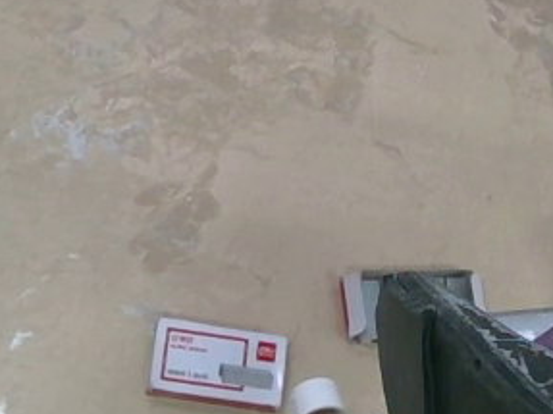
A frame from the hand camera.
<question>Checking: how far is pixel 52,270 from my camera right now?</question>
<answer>about 43.9cm</answer>
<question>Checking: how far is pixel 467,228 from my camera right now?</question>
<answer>about 50.6cm</answer>
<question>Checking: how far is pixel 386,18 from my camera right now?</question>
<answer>about 54.5cm</answer>
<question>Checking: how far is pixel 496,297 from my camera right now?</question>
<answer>about 49.6cm</answer>
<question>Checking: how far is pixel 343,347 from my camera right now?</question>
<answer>about 46.4cm</answer>
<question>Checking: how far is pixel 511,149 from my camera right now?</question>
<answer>about 53.3cm</answer>
